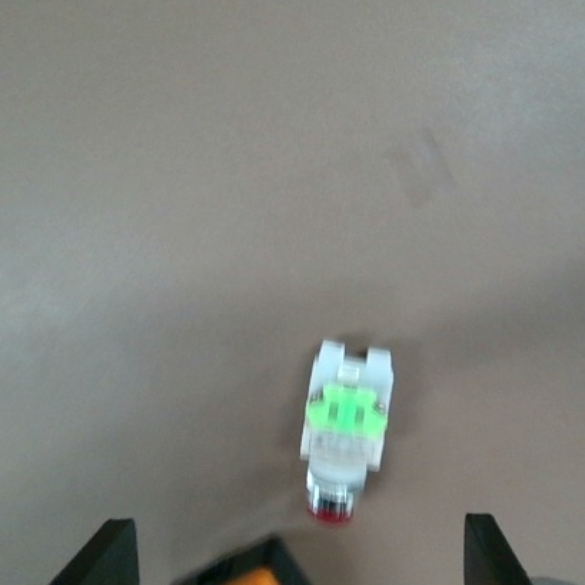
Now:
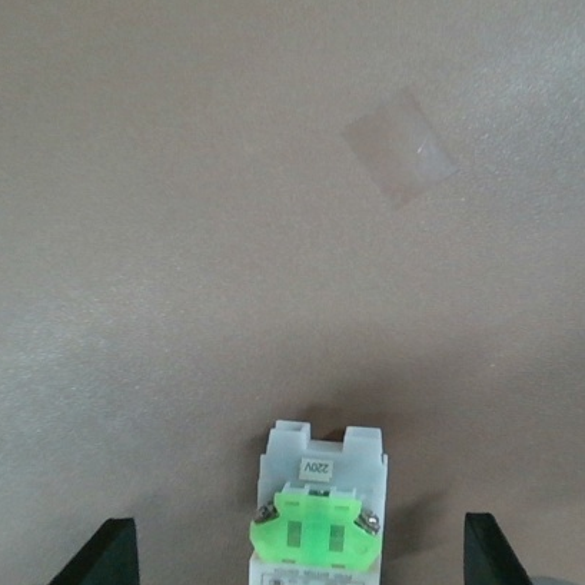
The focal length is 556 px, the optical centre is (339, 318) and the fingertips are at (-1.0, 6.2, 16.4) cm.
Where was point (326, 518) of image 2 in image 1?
[354, 402]
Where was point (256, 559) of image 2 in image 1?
[308, 425]
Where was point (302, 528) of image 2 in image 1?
[338, 407]
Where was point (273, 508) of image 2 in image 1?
[321, 394]
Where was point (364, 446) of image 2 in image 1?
[379, 361]
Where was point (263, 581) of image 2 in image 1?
[311, 438]
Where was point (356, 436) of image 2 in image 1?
[375, 354]
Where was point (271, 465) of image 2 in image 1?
[319, 367]
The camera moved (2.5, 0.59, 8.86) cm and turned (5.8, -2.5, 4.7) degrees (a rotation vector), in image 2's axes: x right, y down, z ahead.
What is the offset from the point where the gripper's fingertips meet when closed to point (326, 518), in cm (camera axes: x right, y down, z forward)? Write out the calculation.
Same point in image 1: (354, 402)
Lens distortion: small
With the camera's turn undone = (354, 402) rotated by (-5.8, 2.5, -4.7) degrees = (388, 458)
Parallax in x = 388 - 326 = 62 px
Pixels from centre = 388 - 339 = 49 px
Depth = (focal length * move right - pixels from centre * move ahead) / parallax = (556 * 2.5 - 49 * 8.86) / 62 = (1390 - 434.14) / 62 = 955.86 / 62 = 15.4 cm
Right of the camera = (x - centre x) * depth / focal length = (326 - 339) * 15.4 / 556 = -0.4 cm
Down from the camera = (y - centre y) * depth / focal length = (518 - 318) * 15.4 / 556 = 5.5 cm
From the fingertips = (right, down, depth) - fingertips = (-0.4, 5.5, 15.4) - (-1.0, 6.2, 16.4) = (0.6, -0.7, -1.0) cm
Would closing now pinch that exact spot? yes
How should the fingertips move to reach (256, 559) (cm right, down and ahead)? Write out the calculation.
Same point in image 1: (308, 425)
Lens distortion: small
With the camera's turn undone = (308, 425) rotated by (-5.8, 2.5, -4.7) degrees = (343, 486)
Parallax in x = 343 - 256 = 87 px
Pixels from centre = 343 - 339 = 4 px
Depth = (focal length * move right - pixels from centre * move ahead) / parallax = (556 * 2.5 - 4 * 8.86) / 87 = (1390 - 35.44) / 87 = 1354.56 / 87 = 15.6 cm
Right of the camera = (x - centre x) * depth / focal length = (256 - 339) * 15.6 / 556 = -2.3 cm
Down from the camera = (y - centre y) * depth / focal length = (559 - 318) * 15.6 / 556 = 6.8 cm
From the fingertips = (right, down, depth) - fingertips = (-2.3, 6.8, 15.6) - (-1.0, 6.2, 16.4) = (-1.3, 0.6, -0.8) cm
Would closing now pinch that exact spot? yes
